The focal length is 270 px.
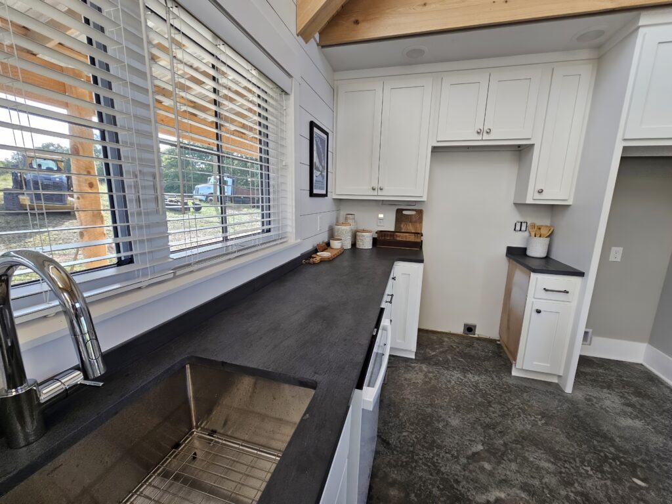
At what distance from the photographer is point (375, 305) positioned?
49.3 inches

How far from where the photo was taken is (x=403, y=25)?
180cm

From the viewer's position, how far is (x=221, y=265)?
1.13 meters

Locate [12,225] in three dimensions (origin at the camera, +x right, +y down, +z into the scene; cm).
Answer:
(-69, -6, 58)

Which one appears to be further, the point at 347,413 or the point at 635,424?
the point at 635,424

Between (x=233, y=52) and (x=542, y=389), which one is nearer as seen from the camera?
(x=233, y=52)

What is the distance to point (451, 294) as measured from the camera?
9.21ft

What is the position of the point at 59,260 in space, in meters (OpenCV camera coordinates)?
(-0.69, 0.02, 0.68)

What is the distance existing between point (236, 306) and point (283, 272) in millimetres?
497

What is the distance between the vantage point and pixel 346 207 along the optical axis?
287 cm

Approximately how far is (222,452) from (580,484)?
70.5 inches

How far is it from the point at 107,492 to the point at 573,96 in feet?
10.4

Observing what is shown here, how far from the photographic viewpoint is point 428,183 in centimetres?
268

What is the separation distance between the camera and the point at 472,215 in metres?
2.62

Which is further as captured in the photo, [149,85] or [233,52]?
[233,52]

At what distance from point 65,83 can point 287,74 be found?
44.0 inches

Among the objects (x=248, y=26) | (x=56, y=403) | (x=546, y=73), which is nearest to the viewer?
(x=56, y=403)

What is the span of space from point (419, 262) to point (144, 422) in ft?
6.41

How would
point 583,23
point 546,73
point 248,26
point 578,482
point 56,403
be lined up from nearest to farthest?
point 56,403 < point 248,26 < point 578,482 < point 583,23 < point 546,73

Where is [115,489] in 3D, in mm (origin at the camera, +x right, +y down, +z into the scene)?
(-533, 574, 659)

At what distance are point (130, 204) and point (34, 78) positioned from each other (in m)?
0.33

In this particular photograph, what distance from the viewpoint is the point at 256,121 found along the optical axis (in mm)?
1398

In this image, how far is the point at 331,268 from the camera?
6.15 ft
